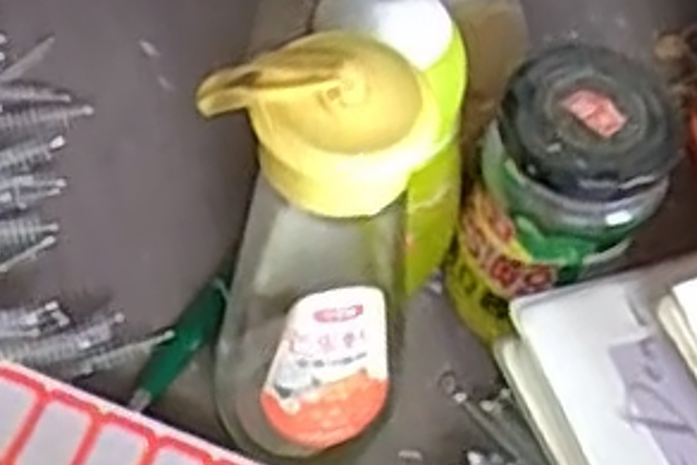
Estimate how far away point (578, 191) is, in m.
0.497
